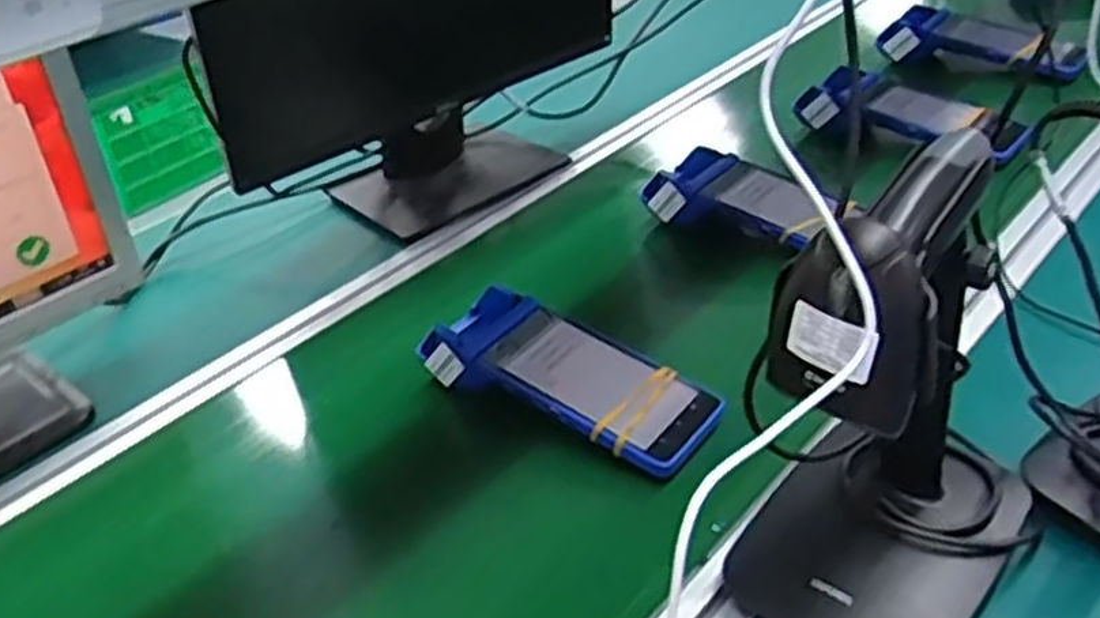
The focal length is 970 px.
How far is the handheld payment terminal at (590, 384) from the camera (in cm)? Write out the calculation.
Opposite edges: (437, 325), (705, 440)
True size ≈ 21.3 cm
Apparent size = √((705 - 437)² + (440 - 325)²) = 292 px
Depth = focal length × true size / apparent size = 970 × 21.3 / 292 = 70.8 cm
